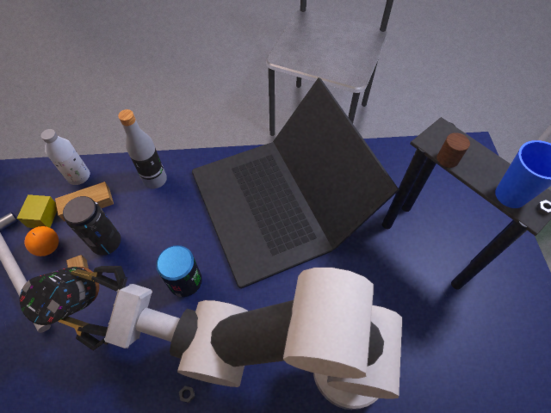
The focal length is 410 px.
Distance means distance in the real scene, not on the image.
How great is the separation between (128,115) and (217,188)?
27.1 cm

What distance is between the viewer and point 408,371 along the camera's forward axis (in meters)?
0.794

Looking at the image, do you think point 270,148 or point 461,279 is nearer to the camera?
point 461,279

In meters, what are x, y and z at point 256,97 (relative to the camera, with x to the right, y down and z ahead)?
(-0.107, -0.600, 2.237)

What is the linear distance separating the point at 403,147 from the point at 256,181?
40.6cm

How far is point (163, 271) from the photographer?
786mm

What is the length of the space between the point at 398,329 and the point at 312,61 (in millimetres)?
1345

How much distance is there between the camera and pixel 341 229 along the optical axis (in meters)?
0.896

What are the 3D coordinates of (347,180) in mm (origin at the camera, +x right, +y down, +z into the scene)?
(156, -57, 883)

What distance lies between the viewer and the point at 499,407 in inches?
29.97

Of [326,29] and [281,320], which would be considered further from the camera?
[326,29]

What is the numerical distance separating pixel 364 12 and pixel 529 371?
2418mm

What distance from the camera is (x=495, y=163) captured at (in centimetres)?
69.3

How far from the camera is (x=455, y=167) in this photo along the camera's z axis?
68.9 centimetres

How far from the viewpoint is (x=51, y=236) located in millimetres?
896

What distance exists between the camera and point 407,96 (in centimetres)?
223.6

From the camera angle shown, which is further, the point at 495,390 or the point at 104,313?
the point at 104,313
